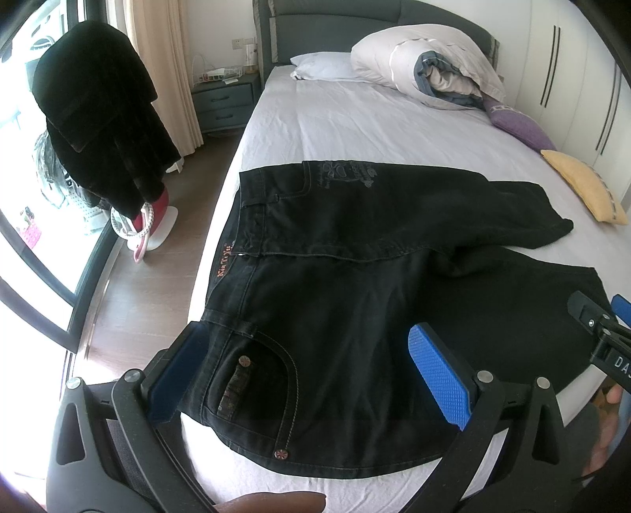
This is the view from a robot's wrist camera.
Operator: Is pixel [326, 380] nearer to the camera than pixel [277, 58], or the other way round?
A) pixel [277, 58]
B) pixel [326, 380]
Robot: B
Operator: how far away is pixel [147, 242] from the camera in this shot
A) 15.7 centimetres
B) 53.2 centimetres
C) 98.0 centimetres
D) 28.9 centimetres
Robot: C
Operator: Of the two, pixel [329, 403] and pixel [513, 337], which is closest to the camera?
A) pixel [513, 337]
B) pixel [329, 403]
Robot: B
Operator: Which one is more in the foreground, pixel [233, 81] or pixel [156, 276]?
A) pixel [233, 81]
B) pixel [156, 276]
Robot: B
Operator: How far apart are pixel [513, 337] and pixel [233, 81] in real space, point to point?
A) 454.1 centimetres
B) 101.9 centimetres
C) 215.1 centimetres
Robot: C
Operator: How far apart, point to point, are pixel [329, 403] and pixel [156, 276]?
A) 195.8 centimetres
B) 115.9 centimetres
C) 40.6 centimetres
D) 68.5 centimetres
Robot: B
